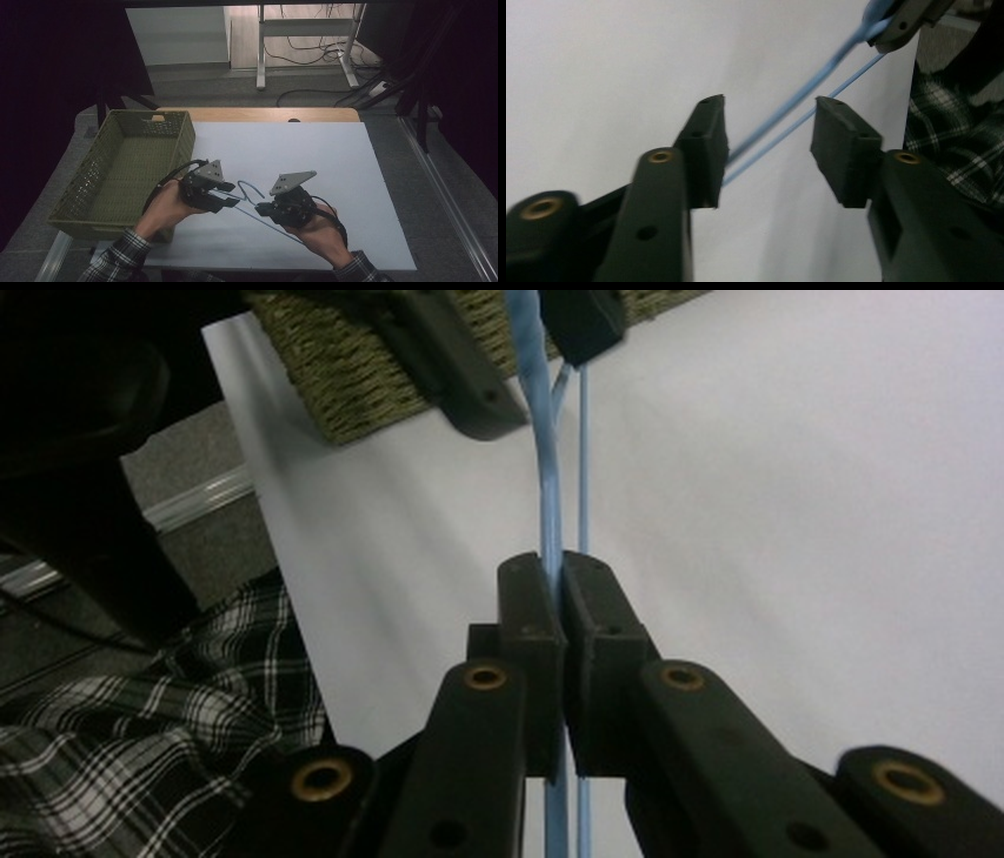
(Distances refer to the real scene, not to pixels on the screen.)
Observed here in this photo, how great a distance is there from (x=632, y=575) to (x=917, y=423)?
19.3 centimetres

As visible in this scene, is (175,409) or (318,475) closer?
(318,475)

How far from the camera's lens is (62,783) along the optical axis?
0.245 metres

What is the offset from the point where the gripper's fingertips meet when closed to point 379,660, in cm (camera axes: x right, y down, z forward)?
(-6.9, 3.7, 14.5)

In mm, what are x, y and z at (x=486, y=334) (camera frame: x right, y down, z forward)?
(-9, -147, 314)

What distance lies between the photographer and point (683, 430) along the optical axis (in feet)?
1.013

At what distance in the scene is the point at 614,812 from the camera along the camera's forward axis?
0.213 metres

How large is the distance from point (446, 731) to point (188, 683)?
12.89 inches

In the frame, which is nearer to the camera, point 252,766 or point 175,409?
point 252,766

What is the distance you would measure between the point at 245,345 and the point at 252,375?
38 mm

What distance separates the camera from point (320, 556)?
29.2 cm

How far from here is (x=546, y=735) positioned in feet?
0.255

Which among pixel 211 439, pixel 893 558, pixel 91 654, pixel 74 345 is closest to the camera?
pixel 893 558

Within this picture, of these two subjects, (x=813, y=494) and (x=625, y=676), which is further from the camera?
(x=813, y=494)

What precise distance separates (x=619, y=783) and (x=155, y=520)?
4.111ft

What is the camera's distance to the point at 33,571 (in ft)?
3.684

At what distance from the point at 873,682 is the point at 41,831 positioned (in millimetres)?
382

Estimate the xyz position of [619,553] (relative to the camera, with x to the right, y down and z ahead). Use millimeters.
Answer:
(62, -10, 272)

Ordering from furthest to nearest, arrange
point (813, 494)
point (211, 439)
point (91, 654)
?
point (211, 439)
point (91, 654)
point (813, 494)

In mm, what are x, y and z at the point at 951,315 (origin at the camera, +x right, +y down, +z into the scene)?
(291, -168, 332)

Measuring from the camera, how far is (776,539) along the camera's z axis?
0.266 m

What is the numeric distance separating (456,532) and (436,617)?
2.06 inches

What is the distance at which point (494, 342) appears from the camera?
0.321m

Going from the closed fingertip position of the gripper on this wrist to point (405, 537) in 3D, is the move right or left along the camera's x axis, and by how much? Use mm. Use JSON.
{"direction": "left", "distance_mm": 63}

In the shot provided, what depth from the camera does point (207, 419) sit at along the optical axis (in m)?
1.291

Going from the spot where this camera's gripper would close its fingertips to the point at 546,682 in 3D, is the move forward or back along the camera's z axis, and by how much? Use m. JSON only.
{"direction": "back", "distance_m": 0.035}

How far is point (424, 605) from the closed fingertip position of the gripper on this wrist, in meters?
0.165
